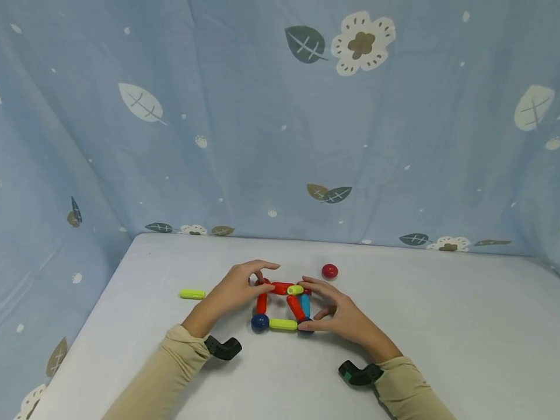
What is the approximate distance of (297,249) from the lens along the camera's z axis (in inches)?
26.77

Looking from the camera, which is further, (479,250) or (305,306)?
(479,250)

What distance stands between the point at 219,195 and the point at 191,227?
0.523 ft

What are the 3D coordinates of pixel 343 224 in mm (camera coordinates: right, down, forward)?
(143, 38, 643)

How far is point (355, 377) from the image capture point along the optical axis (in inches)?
17.63

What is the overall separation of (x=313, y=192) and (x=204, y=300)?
0.307 meters

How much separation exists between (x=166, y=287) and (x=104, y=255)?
17.5cm

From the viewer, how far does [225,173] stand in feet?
1.731

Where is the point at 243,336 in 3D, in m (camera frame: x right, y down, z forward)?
(-0.069, 0.264, 0.503)

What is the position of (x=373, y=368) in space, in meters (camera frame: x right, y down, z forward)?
(0.148, 0.284, 0.457)

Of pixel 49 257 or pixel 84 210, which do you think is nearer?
pixel 49 257

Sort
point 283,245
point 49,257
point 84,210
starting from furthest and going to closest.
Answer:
point 283,245 → point 84,210 → point 49,257

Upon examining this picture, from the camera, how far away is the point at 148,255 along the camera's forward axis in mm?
629

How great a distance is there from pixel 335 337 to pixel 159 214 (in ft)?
1.590

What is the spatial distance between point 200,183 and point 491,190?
56.8 centimetres

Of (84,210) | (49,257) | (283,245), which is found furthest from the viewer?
(283,245)

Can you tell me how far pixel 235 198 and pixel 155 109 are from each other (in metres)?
0.246

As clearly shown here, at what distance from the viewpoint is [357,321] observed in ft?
1.566

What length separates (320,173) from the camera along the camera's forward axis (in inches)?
20.55

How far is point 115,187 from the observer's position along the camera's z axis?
1.861ft

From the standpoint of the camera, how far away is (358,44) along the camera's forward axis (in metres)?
0.379

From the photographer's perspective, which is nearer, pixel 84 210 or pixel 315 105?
pixel 315 105

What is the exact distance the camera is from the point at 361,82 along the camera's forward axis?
41.6cm
